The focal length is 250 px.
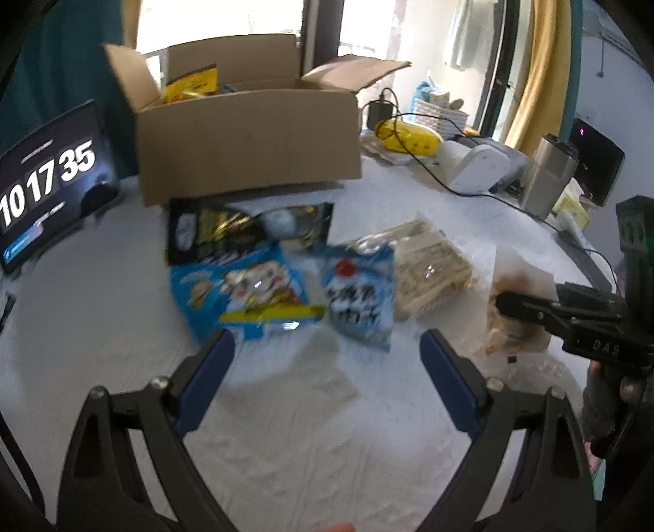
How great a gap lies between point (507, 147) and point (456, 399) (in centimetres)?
61.6

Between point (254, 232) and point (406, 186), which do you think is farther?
point (406, 186)

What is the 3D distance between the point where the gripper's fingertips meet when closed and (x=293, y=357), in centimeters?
4.9

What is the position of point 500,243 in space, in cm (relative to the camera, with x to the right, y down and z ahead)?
(23.8, -3.0, 28.1)

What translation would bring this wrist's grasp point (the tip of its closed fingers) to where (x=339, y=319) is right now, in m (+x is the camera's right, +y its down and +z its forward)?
(0.009, 0.000, 0.029)

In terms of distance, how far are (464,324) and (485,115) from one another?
105.9cm

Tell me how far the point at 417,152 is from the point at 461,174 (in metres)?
0.12

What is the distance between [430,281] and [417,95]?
0.47 m

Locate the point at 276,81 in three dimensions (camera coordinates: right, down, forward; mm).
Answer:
(-98, -366, 395)

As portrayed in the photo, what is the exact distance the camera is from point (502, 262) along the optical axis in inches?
6.15

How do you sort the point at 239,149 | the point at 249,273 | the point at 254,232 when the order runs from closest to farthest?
the point at 249,273, the point at 254,232, the point at 239,149

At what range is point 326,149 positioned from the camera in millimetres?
275

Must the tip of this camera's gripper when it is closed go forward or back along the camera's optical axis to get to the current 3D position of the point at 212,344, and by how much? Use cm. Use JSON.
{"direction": "back", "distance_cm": 3.8}

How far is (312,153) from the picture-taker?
10.65 inches

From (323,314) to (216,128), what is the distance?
0.21 metres

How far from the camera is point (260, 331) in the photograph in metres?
0.16

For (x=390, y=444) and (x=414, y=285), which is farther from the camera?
(x=414, y=285)

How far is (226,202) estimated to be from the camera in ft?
0.93

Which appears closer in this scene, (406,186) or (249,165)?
(249,165)

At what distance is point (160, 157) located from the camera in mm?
200

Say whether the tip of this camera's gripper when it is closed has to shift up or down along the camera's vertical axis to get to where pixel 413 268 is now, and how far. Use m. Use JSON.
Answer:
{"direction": "up", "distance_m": 0.033}

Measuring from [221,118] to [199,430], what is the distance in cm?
27.4

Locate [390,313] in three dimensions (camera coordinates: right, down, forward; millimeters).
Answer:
(43, 32, 162)

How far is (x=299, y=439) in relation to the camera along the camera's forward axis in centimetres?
12.5

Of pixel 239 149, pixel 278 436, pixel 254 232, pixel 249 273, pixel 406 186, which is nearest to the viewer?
pixel 278 436

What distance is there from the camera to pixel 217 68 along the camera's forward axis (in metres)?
0.33

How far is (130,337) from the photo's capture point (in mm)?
149
